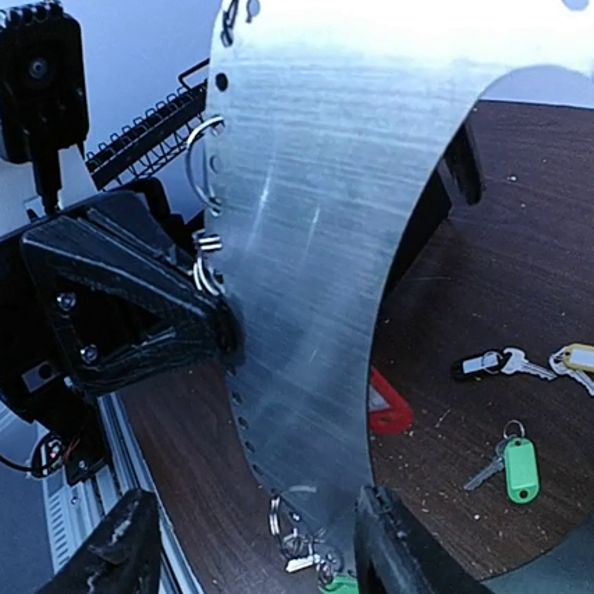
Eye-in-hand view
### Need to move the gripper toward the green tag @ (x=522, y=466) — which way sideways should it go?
right

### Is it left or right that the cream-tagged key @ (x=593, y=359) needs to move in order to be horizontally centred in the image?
left

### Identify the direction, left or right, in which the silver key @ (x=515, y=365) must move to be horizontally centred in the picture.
left

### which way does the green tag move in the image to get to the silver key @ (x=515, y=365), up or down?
up

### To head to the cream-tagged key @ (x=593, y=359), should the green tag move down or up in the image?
up

